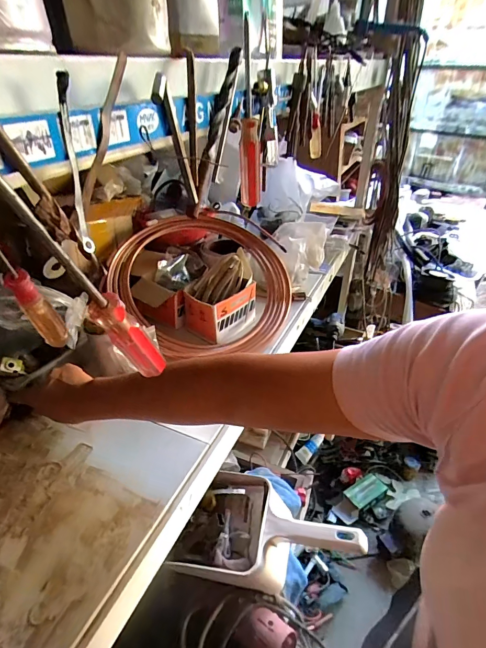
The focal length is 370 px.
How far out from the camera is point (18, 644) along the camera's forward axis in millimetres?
315

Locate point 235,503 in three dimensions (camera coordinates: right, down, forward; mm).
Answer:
(-12, 294, 587)

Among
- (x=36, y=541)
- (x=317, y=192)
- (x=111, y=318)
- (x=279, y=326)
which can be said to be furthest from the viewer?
(x=317, y=192)

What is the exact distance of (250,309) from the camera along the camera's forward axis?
2.408 ft

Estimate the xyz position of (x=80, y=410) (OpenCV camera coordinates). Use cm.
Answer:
(-21.1, 11.3, 47.0)

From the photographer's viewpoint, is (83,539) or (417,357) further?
(83,539)

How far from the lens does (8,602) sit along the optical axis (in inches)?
13.45

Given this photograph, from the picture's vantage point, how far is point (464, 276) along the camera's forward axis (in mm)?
1503

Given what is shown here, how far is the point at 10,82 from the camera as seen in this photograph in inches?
6.48

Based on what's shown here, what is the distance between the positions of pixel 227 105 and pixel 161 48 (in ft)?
0.210

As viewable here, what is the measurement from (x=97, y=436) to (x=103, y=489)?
8.2 centimetres

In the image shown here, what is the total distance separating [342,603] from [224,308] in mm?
1073

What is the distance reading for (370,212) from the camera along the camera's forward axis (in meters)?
1.167

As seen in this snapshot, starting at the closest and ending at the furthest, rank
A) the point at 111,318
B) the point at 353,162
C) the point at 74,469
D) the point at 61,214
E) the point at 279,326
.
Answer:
the point at 61,214
the point at 111,318
the point at 74,469
the point at 279,326
the point at 353,162

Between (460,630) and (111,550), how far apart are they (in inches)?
12.68

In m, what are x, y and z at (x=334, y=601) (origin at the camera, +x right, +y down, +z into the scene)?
(0.285, 0.868, 1.114)

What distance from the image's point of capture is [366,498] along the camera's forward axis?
1.407 m

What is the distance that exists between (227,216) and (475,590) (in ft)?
2.320

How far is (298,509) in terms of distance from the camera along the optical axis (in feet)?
2.209

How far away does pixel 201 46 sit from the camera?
33.6 cm

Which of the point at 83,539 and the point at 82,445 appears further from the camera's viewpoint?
the point at 82,445

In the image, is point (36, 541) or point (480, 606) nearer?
point (480, 606)

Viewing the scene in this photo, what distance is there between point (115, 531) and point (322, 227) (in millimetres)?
688
